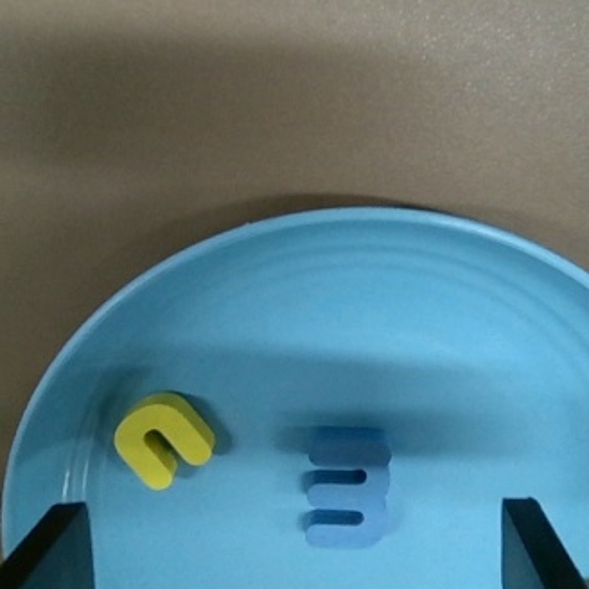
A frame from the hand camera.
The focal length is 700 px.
> With the blue plate at 575,360 as the reference, is the blue letter at 347,487 to its left or right in the image?
left
> Toward the small yellow letter at 166,439: must the blue letter at 347,487 shift left or right in the frame?
left
> Is the small yellow letter at 166,439 less than 6.1 cm in width? Yes or no?
yes
> In the displayed image, does the blue plate at 575,360 lie down or up relative to the blue letter at 347,487?
up
